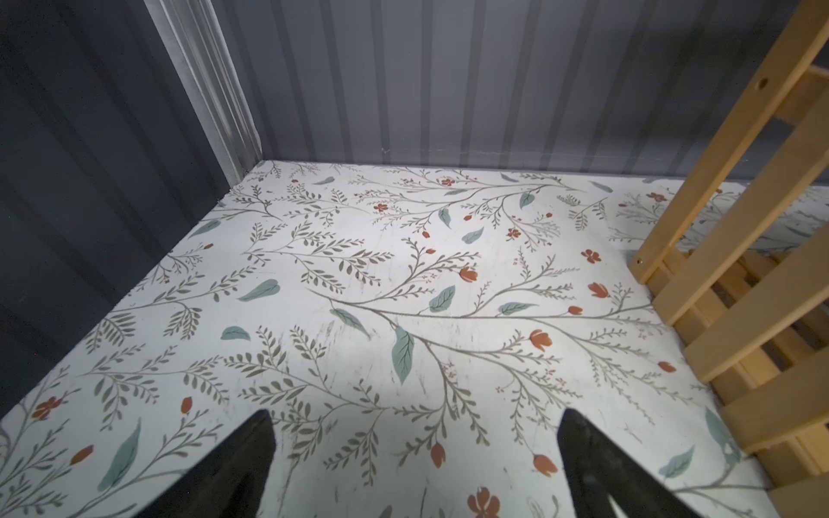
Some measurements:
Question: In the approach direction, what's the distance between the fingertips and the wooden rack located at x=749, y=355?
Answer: About 6.3 cm.

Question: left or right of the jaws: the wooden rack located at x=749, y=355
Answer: Right!

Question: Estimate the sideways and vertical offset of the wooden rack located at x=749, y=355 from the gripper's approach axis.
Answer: 19.4 cm right / 3.4 cm down.

